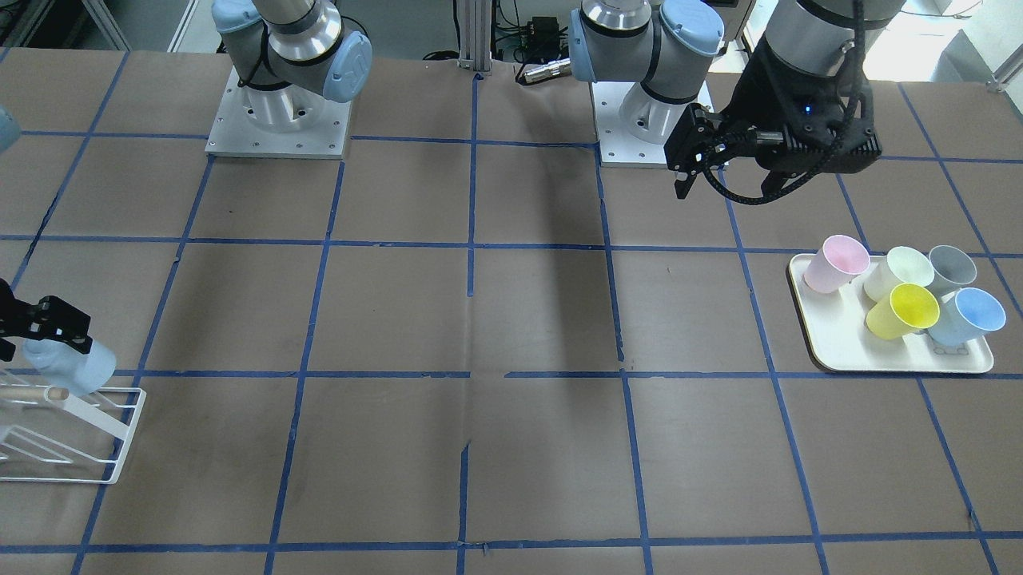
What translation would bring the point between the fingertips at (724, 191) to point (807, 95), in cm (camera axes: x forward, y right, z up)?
-15.5, 0.3, 4.3
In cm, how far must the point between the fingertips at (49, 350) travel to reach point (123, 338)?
17.0
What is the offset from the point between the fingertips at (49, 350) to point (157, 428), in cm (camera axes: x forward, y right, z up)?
10.5, 6.6, -12.3
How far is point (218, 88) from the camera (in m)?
1.135
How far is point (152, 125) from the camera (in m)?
1.081
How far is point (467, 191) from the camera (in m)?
1.029
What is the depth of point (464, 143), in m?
1.090
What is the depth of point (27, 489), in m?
0.742
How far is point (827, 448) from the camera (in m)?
0.825
